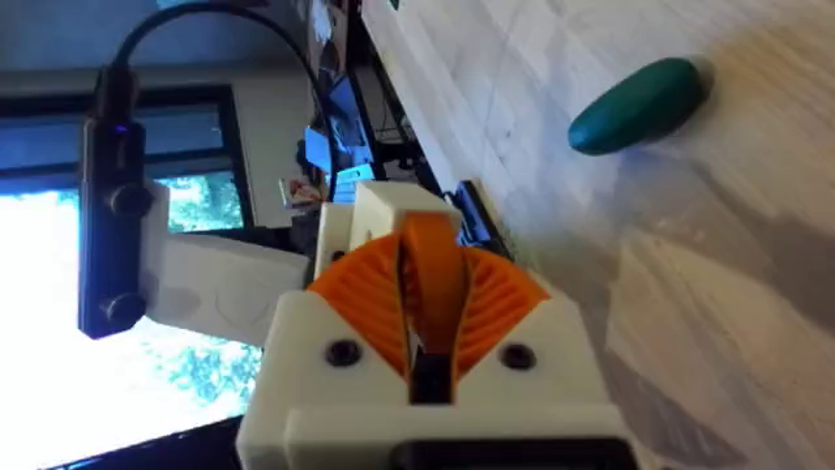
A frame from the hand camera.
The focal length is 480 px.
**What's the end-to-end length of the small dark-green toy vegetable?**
7.7 centimetres

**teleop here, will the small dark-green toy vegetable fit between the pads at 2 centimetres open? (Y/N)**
N

